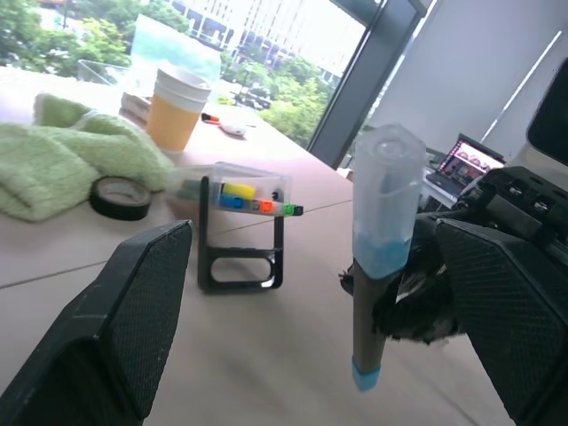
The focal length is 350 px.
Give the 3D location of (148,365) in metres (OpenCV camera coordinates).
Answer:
(-0.027, 0.030, 0.070)

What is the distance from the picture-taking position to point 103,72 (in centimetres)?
51.4

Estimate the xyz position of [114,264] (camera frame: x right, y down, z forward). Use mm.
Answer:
(-33, 10, 69)

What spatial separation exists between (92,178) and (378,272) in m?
0.283

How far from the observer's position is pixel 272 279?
1.034ft

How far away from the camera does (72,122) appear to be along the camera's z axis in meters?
0.343

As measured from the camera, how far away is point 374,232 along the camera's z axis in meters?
0.108

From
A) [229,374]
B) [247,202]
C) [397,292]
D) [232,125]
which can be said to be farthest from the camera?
[232,125]

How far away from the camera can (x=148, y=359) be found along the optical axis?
7.0 cm

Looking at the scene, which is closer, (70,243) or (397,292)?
(397,292)

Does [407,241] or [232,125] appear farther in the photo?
[232,125]

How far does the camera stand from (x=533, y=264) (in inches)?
2.68

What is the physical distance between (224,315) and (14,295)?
136mm

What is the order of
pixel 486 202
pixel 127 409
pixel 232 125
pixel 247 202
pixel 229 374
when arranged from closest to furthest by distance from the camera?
pixel 127 409, pixel 486 202, pixel 229 374, pixel 247 202, pixel 232 125

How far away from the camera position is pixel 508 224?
14.2 cm

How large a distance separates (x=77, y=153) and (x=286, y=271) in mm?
218

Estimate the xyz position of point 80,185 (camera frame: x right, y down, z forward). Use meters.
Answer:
(-0.171, -0.024, 0.292)

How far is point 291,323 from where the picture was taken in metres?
0.296

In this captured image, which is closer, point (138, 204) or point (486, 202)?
point (486, 202)

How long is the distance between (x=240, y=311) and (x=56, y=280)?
0.132 m

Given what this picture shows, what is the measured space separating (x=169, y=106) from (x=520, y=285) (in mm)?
445

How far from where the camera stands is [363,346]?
5.42 inches

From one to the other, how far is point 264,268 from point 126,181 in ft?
0.513
